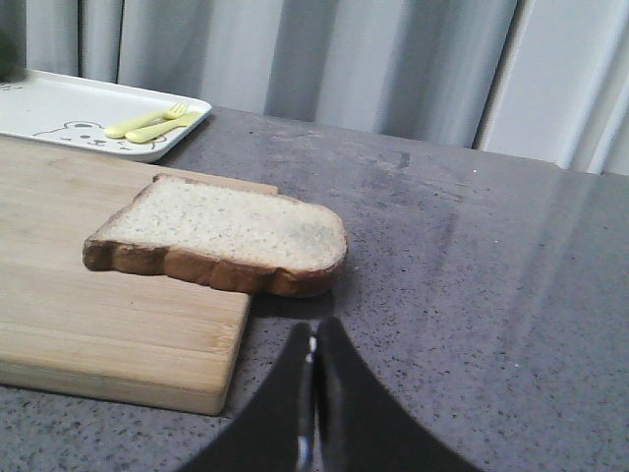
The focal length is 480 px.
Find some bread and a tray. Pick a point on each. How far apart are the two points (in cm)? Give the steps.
Bread: at (223, 238), depth ≈ 27.7 cm
Tray: at (66, 110), depth ≈ 55.1 cm
Gap in the image plane ≈ 26.4 cm
Depth gap = 55.1 - 27.7 = 27.4 cm
Straight-line distance = sqrt(gap in the image plane^2 + depth gap^2) = sqrt(26.4^2 + 27.4^2) = 38.0 cm
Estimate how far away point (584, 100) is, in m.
0.69
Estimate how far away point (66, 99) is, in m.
0.59
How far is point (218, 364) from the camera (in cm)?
20.7
